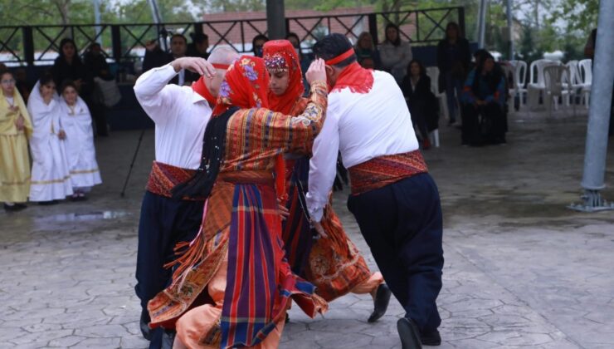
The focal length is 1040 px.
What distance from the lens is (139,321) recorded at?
584 cm

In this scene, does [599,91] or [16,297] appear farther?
[599,91]

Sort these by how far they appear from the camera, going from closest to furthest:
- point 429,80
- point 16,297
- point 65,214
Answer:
1. point 16,297
2. point 65,214
3. point 429,80

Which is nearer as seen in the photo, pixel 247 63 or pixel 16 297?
pixel 247 63

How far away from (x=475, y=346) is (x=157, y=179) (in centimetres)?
178

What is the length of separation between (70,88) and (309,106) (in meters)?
7.42

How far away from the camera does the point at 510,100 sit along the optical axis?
19891 mm

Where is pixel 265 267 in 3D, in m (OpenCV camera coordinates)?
(-0.18, 0.40, 4.54)

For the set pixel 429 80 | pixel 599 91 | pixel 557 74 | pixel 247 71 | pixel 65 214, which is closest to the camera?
pixel 247 71

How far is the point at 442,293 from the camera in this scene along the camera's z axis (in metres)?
6.25

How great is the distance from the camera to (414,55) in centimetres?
2144

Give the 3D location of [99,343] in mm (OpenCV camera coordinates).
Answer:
(-1112, 903, 5559)

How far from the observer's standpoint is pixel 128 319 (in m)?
6.04

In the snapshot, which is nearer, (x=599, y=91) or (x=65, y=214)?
(x=599, y=91)

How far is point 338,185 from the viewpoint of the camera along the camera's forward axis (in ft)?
20.4

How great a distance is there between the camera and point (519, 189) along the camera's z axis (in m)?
10.3

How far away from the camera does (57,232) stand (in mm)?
9289

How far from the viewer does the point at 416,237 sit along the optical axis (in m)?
4.94

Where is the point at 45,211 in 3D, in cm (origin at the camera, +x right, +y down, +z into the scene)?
(-268, 38, 1065)

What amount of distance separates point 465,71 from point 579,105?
4.39m

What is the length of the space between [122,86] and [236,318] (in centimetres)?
1614

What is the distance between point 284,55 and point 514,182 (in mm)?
6424

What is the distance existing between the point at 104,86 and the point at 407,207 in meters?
14.1
